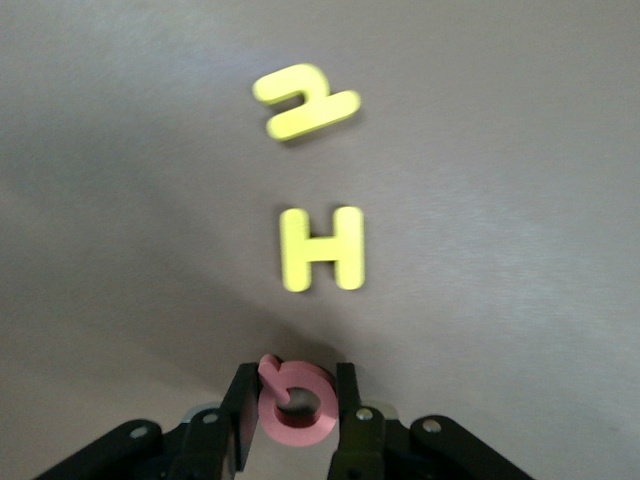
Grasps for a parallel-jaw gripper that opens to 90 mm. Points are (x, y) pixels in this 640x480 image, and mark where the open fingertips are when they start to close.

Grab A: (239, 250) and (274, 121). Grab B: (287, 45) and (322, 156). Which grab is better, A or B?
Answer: B

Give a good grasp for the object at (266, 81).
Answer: [[288, 40], [326, 159]]

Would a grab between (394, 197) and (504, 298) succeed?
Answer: No

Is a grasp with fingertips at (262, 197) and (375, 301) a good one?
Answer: Yes

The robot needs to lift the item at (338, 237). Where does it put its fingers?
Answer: [[257, 249], [385, 246]]

